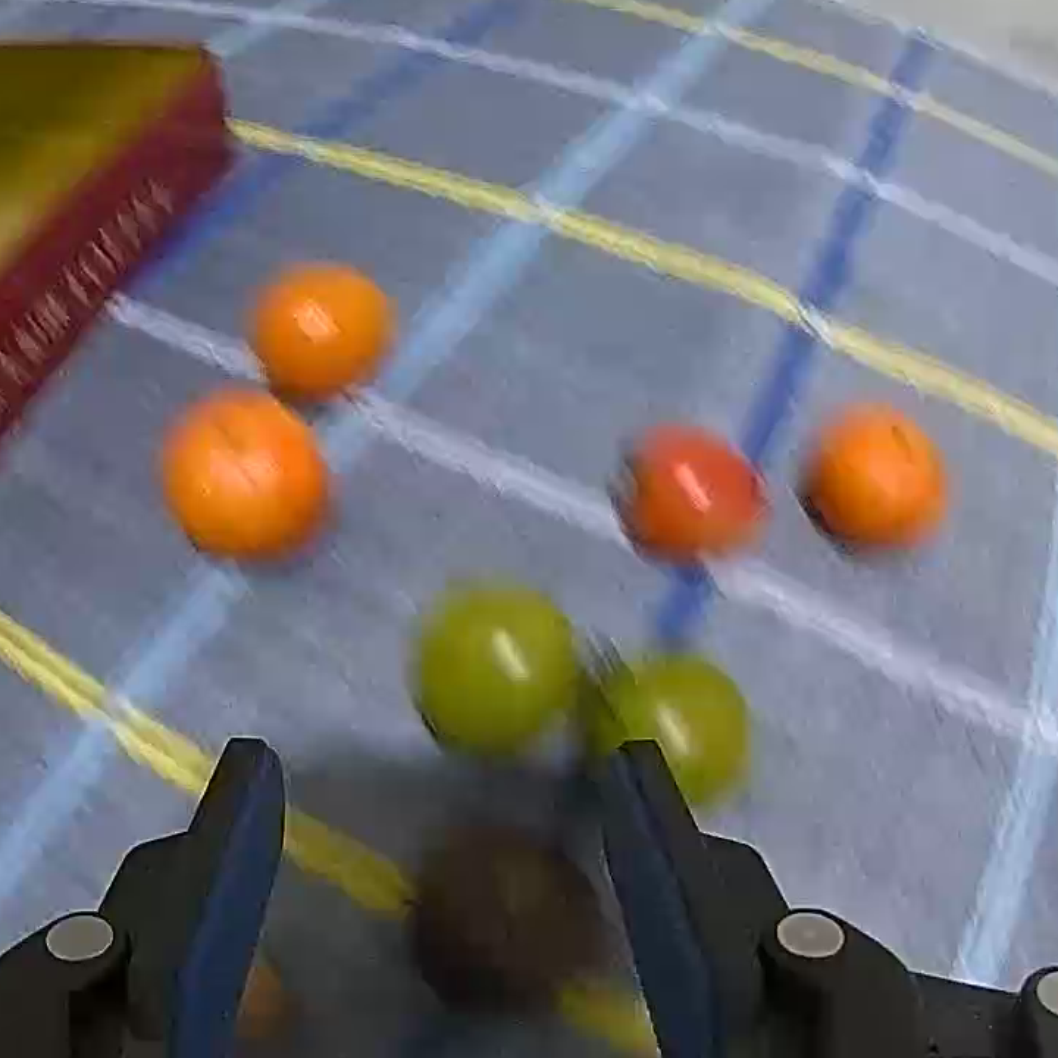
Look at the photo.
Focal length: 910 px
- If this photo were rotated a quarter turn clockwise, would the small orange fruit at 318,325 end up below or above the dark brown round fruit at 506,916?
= above
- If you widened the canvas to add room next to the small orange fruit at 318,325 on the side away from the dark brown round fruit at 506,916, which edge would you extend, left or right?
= left
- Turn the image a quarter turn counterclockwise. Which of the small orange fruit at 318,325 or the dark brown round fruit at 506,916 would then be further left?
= the small orange fruit
